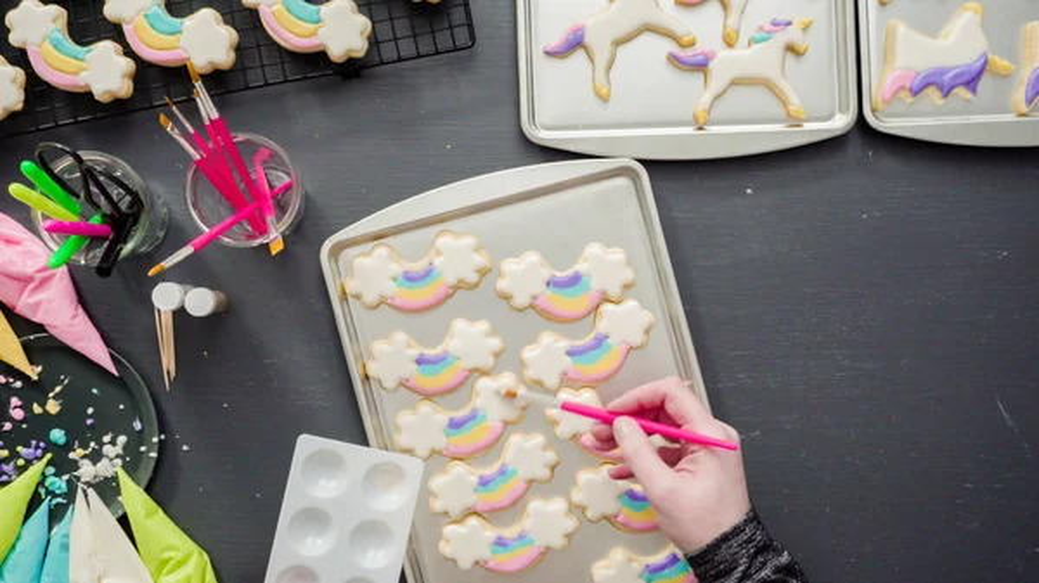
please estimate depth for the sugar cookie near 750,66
101.5 cm.

